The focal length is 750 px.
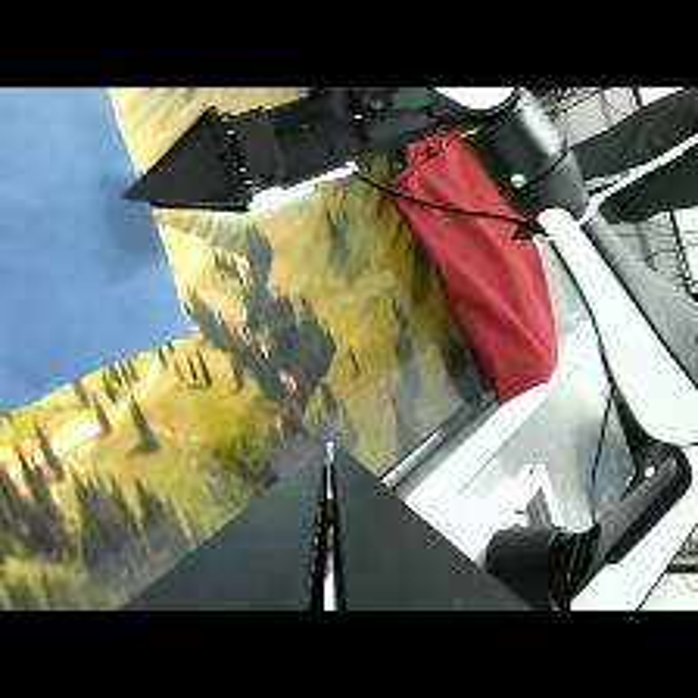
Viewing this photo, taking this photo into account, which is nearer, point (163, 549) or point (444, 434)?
point (163, 549)

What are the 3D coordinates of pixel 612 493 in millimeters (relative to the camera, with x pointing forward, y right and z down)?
(1187, 455, 211)

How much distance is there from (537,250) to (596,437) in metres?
0.373

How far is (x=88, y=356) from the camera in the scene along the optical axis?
1.688 feet

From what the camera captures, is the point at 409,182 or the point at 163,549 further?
the point at 409,182

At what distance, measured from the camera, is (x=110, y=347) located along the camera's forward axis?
0.528 metres

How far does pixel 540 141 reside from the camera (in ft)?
1.584

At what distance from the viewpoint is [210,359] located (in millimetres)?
600

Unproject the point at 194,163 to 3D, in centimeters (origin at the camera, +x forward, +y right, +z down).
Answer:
(48.1, -8.4, -12.7)

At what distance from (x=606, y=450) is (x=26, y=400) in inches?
38.08

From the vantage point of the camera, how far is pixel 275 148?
0.472 metres

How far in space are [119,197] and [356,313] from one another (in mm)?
282

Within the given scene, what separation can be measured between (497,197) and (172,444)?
21.01 inches

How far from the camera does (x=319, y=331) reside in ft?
2.319

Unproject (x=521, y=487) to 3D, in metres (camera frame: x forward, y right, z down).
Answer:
(0.929, 0.244, 0.157)

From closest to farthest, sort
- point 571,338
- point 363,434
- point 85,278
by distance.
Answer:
1. point 85,278
2. point 363,434
3. point 571,338

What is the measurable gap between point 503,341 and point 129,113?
49.2 centimetres

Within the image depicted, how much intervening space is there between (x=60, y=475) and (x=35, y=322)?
0.332ft

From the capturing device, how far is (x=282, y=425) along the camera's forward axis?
2.134ft

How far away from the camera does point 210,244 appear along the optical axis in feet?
2.028

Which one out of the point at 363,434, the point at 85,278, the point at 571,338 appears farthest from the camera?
the point at 571,338

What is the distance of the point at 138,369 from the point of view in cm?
54.7
